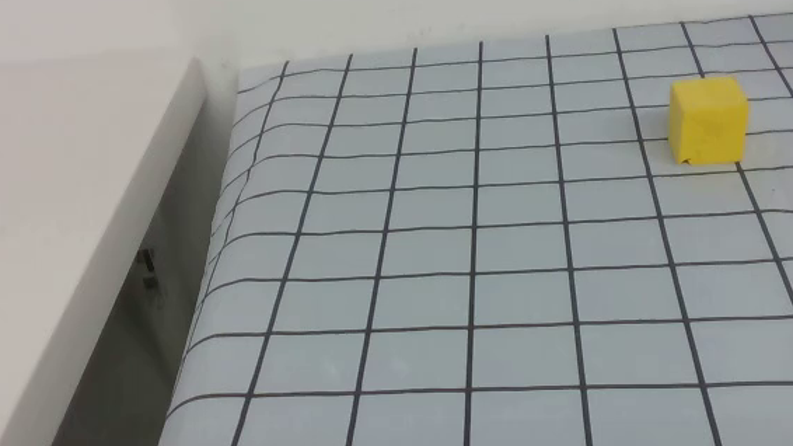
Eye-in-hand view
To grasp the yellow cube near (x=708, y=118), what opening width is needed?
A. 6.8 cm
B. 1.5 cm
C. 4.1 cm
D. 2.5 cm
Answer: C
